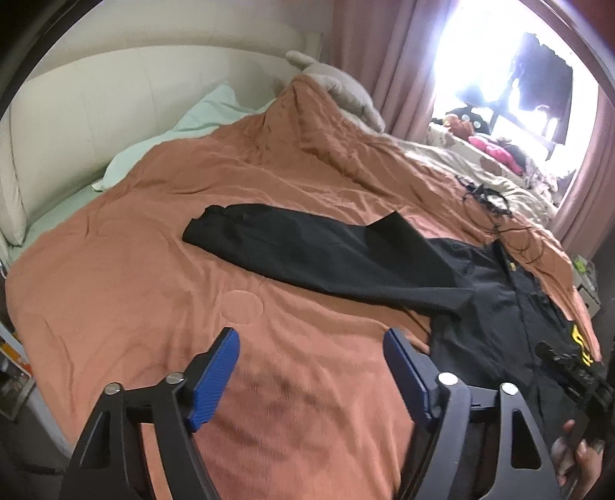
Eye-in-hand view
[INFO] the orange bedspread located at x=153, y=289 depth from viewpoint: 10.4 in
